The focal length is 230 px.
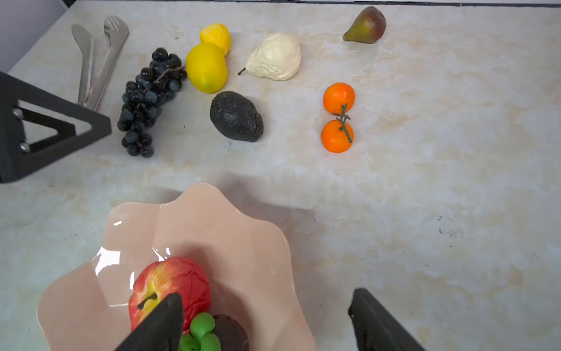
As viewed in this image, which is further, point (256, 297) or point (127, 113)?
point (127, 113)

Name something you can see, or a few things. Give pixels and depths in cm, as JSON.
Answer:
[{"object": "apple", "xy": [173, 282], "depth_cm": 20.4}, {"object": "mangosteen", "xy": [227, 344], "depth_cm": 19.6}]

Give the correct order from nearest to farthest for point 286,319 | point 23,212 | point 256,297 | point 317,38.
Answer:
1. point 286,319
2. point 256,297
3. point 23,212
4. point 317,38

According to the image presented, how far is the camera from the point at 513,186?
29.6cm

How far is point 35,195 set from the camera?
1.096 ft

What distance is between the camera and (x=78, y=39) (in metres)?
0.44

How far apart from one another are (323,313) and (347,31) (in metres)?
0.42

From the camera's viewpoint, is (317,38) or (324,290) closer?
(324,290)

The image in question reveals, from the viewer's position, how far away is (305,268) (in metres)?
0.27

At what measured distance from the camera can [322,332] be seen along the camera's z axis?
24.5 centimetres

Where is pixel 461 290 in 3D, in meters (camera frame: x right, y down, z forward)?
(0.183, 0.110, 0.255)

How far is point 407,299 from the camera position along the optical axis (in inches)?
9.99

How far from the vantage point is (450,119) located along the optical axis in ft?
1.12

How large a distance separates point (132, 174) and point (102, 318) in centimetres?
17.8

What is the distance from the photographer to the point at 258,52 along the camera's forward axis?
14.15 inches

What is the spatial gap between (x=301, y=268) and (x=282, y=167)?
124mm

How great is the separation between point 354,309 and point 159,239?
0.24 meters

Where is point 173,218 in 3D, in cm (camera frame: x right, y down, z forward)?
(-12.2, 4.6, 26.1)
